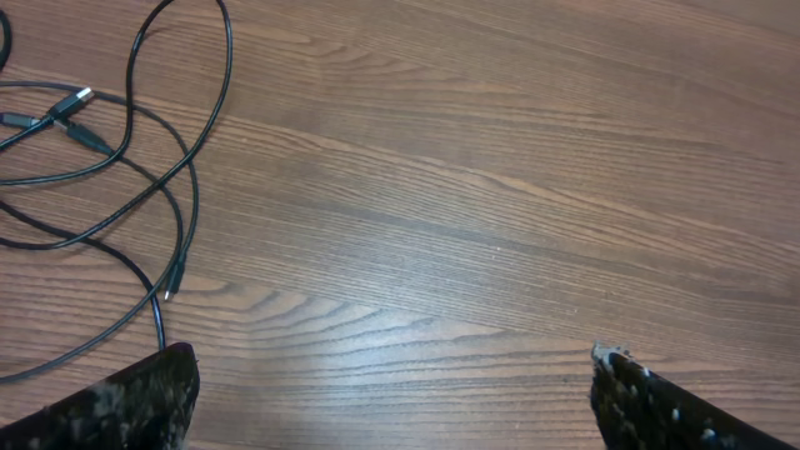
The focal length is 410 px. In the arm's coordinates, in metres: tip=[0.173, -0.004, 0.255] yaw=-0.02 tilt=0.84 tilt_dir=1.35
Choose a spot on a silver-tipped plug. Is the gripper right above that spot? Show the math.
Silver-tipped plug: pixel (79, 95)
Spot straight below the gripper: (330, 376)
Gap right in the picture ≈ -0.241 m
Gap up in the picture ≈ 0.235 m
Picture right, in the arm's axes = (cos(yaw), sin(yaw)) = (cos(-0.02), sin(-0.02)) = (1.000, -0.020)
Picture up, in the arm's axes = (-sin(yaw), cos(yaw)) = (0.020, 1.000)
Move = gap right × picture right + gap up × picture up = -0.241 × (1.000, -0.020) + 0.235 × (0.020, 1.000) = (-0.236, 0.240) m
Goal = tip + move = (0.173, -0.004) + (-0.236, 0.240) = (-0.063, 0.236) m
Distance to move = √((-0.236)² + 0.240²) = 0.337 m
Lined up (within 0.02 m)? 0.337 ≥ 0.02, so no
